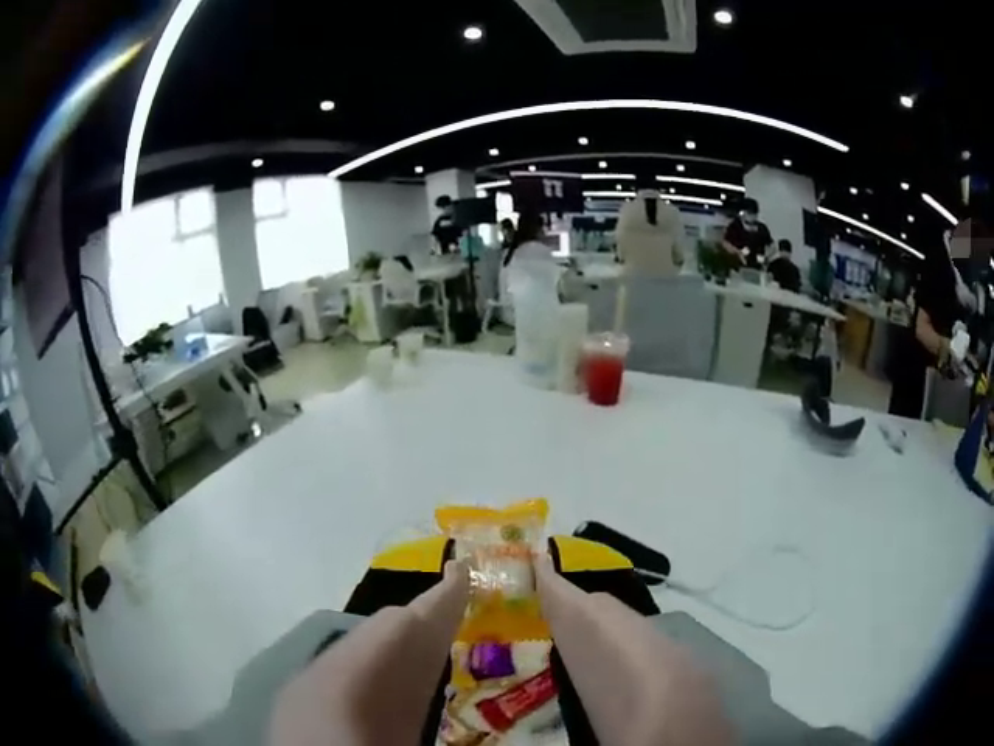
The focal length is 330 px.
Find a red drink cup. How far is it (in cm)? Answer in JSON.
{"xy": [606, 350], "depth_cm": 57.2}
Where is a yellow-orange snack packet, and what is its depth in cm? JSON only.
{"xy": [499, 543], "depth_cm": 12.0}
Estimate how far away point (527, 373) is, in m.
0.715
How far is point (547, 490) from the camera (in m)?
0.423
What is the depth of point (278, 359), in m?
1.817
